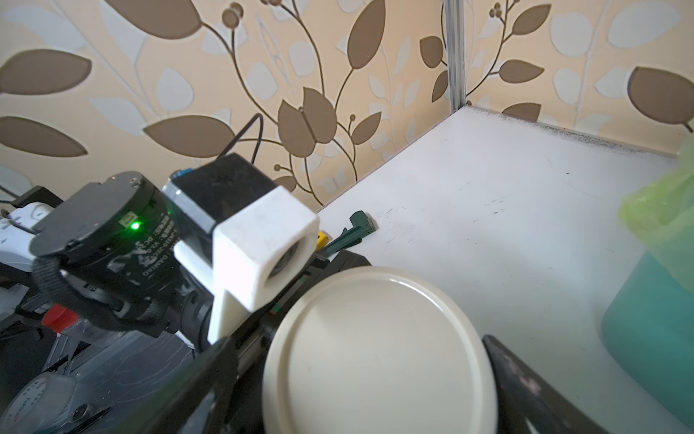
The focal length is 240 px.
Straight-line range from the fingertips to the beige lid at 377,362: 1.0cm.
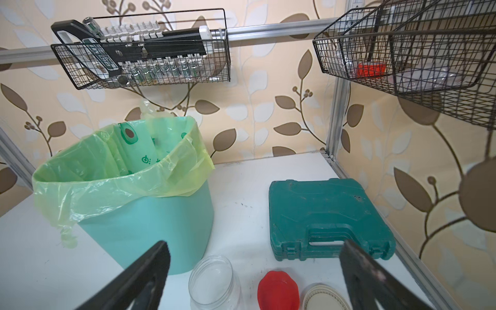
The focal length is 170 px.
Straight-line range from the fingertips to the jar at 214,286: 20.0cm.
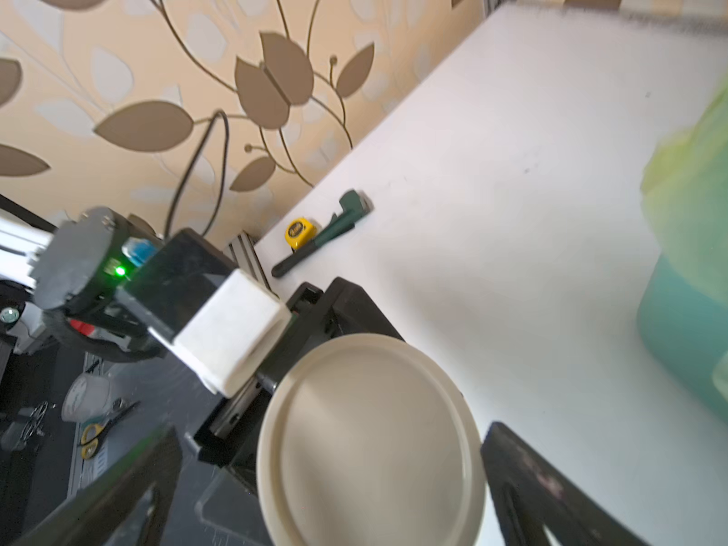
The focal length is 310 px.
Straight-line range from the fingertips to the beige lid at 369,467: 2.5cm.
